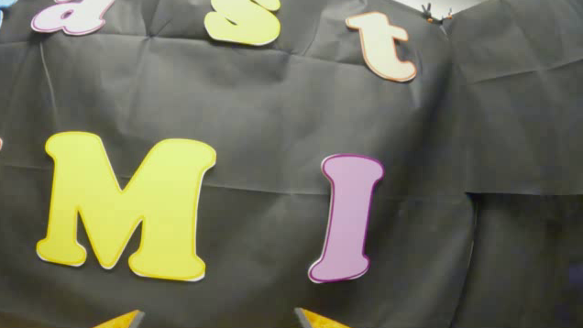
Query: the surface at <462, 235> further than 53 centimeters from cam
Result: yes
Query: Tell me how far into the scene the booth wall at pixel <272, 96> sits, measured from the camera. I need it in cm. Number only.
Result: 72.5
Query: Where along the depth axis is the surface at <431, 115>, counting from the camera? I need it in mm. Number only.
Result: 871
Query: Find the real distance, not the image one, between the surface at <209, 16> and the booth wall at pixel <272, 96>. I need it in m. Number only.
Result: 0.341
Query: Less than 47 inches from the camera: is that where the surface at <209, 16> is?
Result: yes
